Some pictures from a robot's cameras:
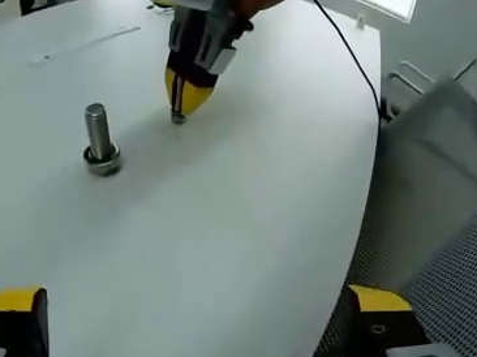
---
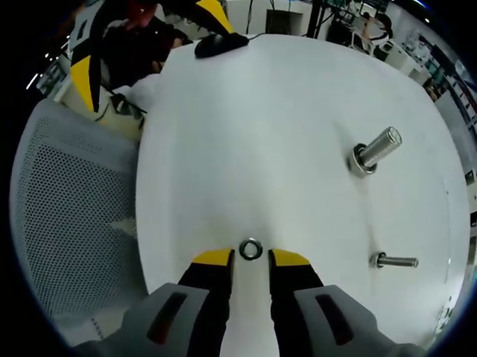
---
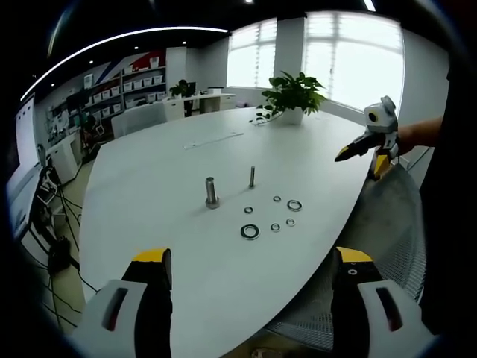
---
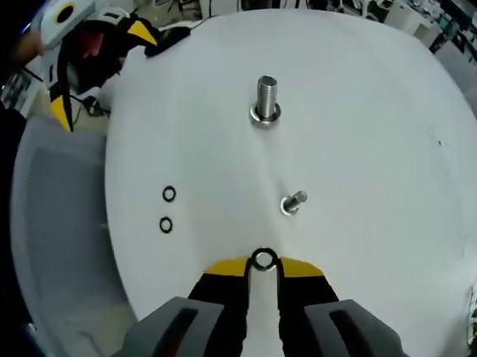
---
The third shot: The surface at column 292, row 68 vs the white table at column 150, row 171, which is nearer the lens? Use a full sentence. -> In the comparison between the surface at column 292, row 68 and the white table at column 150, row 171, the closer to the camera is the white table at column 150, row 171.
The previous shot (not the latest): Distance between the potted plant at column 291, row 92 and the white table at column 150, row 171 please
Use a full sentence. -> distance from the potted plant at column 291, row 92 to the white table at column 150, row 171 is roughly 0.901 m
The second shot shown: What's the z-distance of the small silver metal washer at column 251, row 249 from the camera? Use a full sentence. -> In camera coordinates, the small silver metal washer at column 251, row 249 has a depth of 0.123 m.
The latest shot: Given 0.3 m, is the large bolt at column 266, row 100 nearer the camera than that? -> yes
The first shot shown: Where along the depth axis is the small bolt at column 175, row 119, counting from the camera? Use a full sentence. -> The camera is separated from the small bolt at column 175, row 119 by 0.314 m.
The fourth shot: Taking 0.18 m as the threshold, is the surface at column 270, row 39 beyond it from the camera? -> yes
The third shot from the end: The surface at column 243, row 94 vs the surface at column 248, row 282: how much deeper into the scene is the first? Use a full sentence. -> The surface at column 243, row 94 is more remote from the camera than the surface at column 248, row 282 by 0.063 m.
